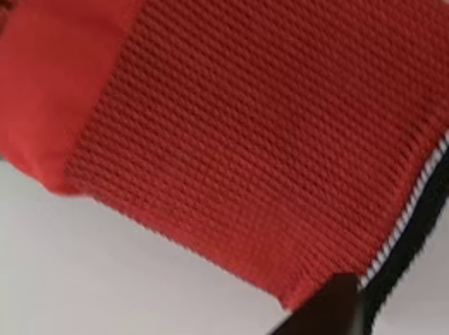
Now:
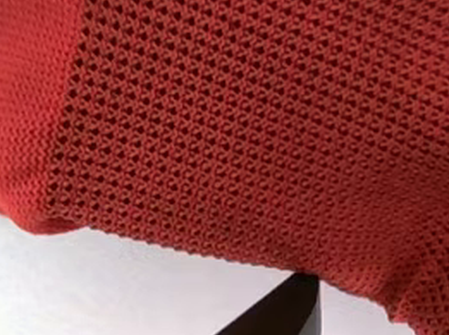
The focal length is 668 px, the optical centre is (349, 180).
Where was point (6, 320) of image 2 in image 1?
[28, 263]
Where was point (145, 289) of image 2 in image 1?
[131, 253]
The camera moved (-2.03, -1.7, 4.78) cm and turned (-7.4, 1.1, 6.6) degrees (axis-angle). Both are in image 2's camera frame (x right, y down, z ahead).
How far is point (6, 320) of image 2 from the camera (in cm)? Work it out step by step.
Match in image 1: (28, 263)
Lens distortion: too large to triangulate
Depth ≈ 12.2 cm
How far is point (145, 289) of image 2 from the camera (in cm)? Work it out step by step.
Match in image 1: (131, 253)
Lens distortion: small
Without the rotation = (131, 253) rotated by (7.4, -1.1, -6.6) degrees = (123, 192)
Shift in y = 192 - 289 = -97 px
Pixels from centre = 192 - 180 = 12 px
Depth = (focal length * move down - pixels from centre * move ahead) / shift = (668 * (-1.7) - 12 * 4.78) / (-97) = (-1135.6 - 57.36) / (-97) = -1192.96 / (-97) = 12.3 cm
